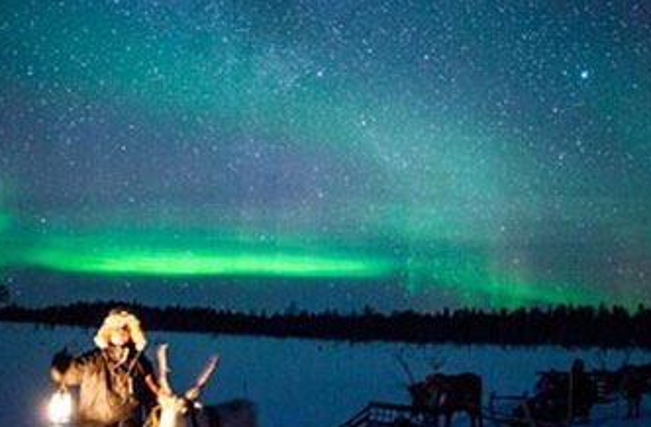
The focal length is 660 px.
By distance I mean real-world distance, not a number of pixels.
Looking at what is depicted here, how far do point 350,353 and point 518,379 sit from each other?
25.1 metres

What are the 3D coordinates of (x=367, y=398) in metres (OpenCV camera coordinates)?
(1.78, 7.63, 27.10)

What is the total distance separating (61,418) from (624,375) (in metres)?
16.5

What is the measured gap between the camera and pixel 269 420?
815 inches

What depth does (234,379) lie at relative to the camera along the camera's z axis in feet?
110

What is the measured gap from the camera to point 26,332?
77.7 meters

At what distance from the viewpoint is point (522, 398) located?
17148 mm

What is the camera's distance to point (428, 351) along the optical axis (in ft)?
243

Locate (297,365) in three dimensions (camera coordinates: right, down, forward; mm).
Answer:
(-1823, 10436, 45146)

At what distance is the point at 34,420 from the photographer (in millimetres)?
18852

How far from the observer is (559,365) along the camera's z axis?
49.5m

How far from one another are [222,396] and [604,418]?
14127 millimetres

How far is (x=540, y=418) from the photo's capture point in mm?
17360

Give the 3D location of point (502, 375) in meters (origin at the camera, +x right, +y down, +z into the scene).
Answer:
(11.24, 10.29, 41.56)

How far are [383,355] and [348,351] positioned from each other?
627 cm

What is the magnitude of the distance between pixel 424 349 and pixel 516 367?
3030cm

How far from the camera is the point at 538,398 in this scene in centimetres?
1753
